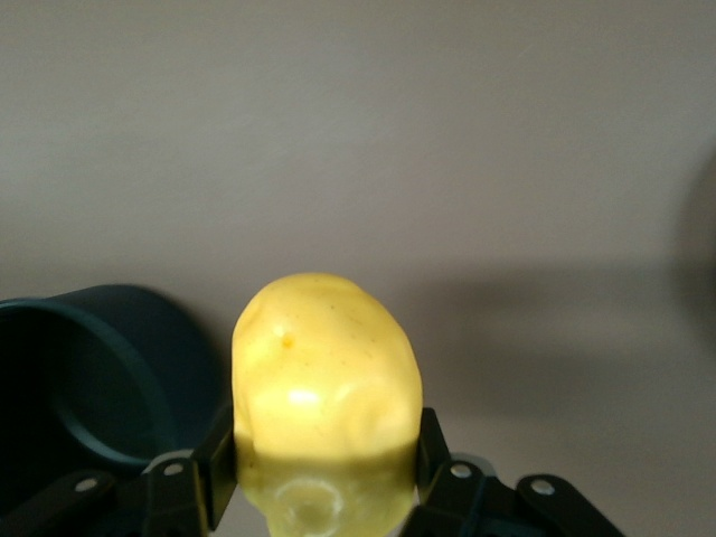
### What distance separates the yellow potato seen at [326, 392] from the camera? Tell me briefly.
It's 0.121 m away.

### Which is farther away in this picture, the point at [265, 298] or the point at [619, 392]? Tell me briefly.
It would be the point at [619, 392].

### I want to know how far the point at [143, 458] is from the camera. Tell me briefly.
Its depth is about 0.361 m.

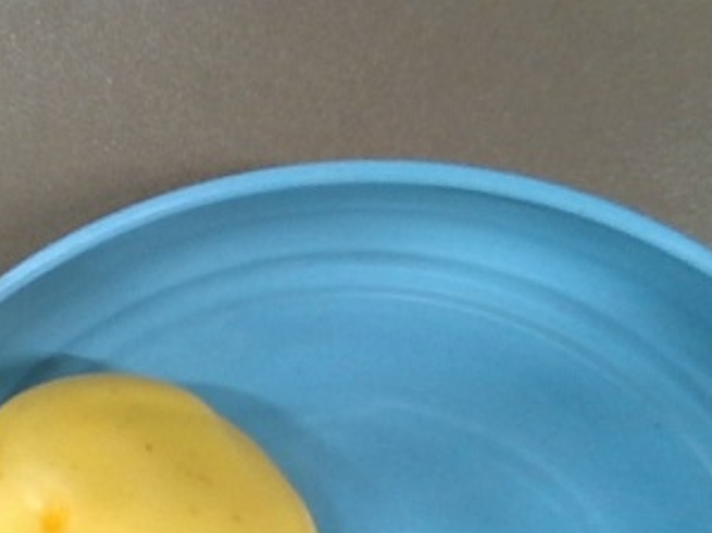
### What distance separates the plate seen at [584, 486] from the camera? Tell me briefly.
It's 0.167 m away.

### I want to know how far the point at [344, 201] is from the camera. Tell me briefly.
Its depth is about 0.150 m.

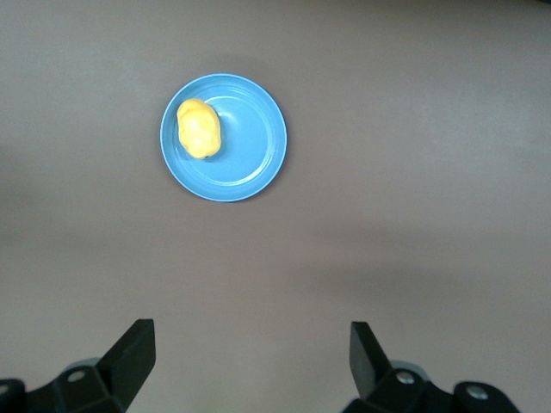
### What distance separates the point at [516, 68] from the camera? Tell me briefly.
It's 0.545 m away.

### I want to know how far the potato seen at [199, 129] is from the camera. Tell me briefly.
Its depth is about 0.496 m.

